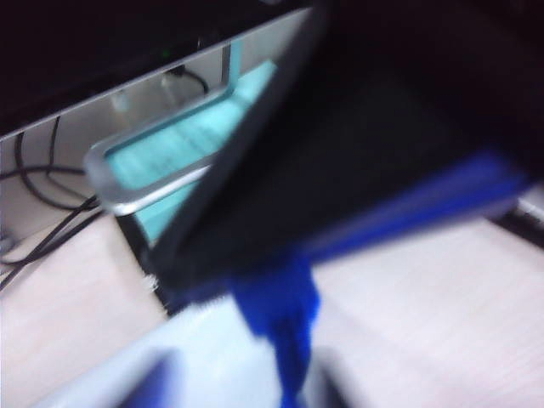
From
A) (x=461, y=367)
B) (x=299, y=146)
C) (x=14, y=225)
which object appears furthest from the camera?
(x=14, y=225)

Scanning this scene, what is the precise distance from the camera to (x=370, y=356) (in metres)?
0.29

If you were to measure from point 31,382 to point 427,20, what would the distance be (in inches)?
15.73

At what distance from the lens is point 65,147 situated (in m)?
0.44

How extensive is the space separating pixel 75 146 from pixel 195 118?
0.470 ft

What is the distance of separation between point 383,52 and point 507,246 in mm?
332

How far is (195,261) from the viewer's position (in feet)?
0.24

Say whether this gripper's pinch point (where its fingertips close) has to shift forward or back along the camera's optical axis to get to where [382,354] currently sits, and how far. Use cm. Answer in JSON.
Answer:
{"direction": "forward", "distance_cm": 19.1}

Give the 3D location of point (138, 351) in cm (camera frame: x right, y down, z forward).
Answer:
(-12.0, 12.5, 33.1)

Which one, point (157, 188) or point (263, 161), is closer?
point (263, 161)

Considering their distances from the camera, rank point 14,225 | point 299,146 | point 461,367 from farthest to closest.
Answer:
point 14,225, point 461,367, point 299,146

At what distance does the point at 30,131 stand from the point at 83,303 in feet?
0.63

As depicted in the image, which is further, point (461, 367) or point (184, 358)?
point (184, 358)

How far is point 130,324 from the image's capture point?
0.35m

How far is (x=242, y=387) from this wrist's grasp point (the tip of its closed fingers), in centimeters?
21.7

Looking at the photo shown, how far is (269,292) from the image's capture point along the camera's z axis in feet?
0.27

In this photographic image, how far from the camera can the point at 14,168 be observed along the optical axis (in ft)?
1.41

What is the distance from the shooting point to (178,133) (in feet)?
1.33

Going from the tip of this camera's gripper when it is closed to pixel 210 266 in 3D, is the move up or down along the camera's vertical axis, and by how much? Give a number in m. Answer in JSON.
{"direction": "up", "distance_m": 0.026}

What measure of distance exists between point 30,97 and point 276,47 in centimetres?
38.5

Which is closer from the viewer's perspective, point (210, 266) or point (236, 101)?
point (210, 266)

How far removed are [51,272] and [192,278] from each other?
1.420 ft

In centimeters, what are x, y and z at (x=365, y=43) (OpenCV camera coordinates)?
(1.4, -2.7, 6.4)

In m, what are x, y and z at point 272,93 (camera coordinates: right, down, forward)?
(-0.001, -0.020, 0.068)

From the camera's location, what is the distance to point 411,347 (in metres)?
0.29

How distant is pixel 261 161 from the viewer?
0.07 meters

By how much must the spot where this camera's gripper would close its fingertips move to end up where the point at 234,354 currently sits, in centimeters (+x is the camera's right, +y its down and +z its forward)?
(-2.7, 8.2, 21.4)
